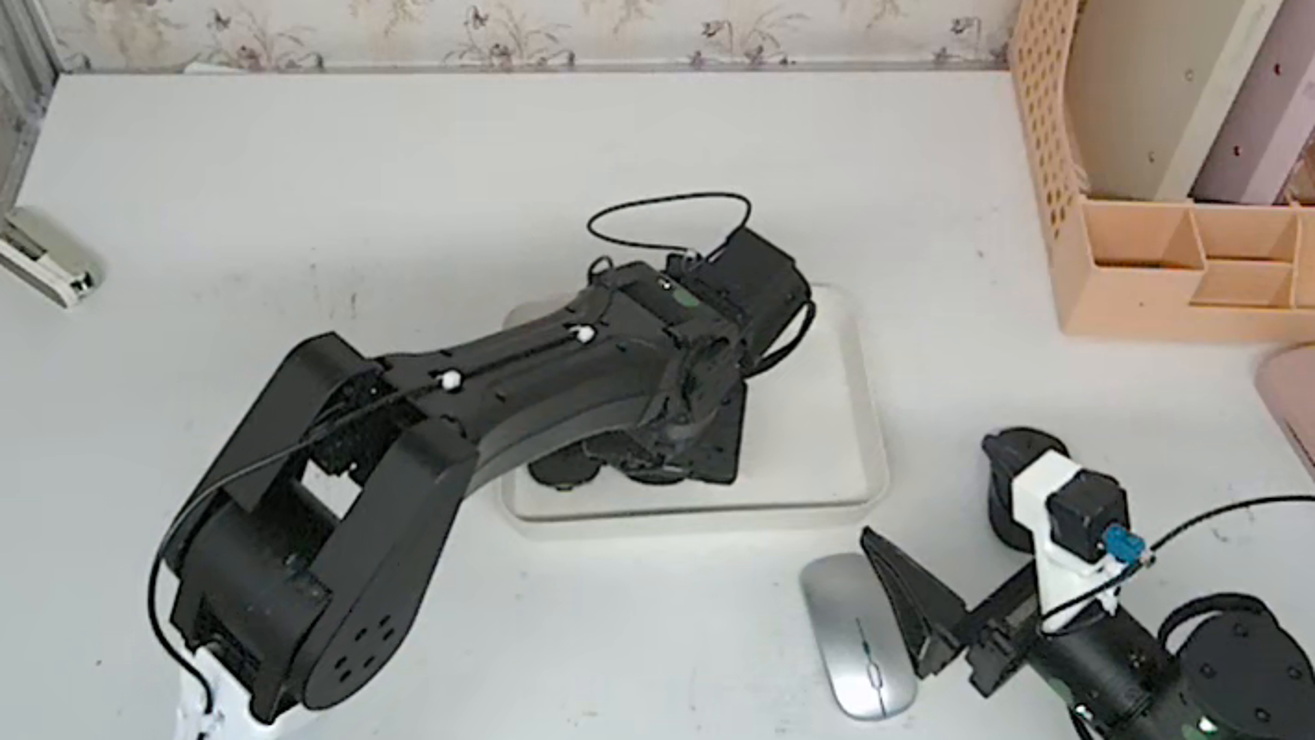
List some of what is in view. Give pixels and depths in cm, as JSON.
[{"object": "beige folder", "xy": [1173, 4], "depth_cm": 101.8}]
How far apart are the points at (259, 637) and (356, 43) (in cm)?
77.1
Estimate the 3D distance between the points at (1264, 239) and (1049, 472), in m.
0.465
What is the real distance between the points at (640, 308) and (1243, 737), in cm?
33.5
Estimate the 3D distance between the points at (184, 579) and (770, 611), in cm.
46.4
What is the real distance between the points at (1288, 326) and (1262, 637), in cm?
47.0
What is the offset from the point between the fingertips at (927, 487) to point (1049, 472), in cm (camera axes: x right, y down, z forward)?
3.8, -2.9, -10.3
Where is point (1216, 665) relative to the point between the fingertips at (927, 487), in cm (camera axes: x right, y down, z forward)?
9.5, 4.5, -16.1
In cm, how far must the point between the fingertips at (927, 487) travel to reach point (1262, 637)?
19.7
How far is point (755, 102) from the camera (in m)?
1.267
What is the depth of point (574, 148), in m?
1.266
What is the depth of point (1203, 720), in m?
0.597
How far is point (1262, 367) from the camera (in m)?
1.024
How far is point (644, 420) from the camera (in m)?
0.694
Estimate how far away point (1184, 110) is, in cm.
94.8
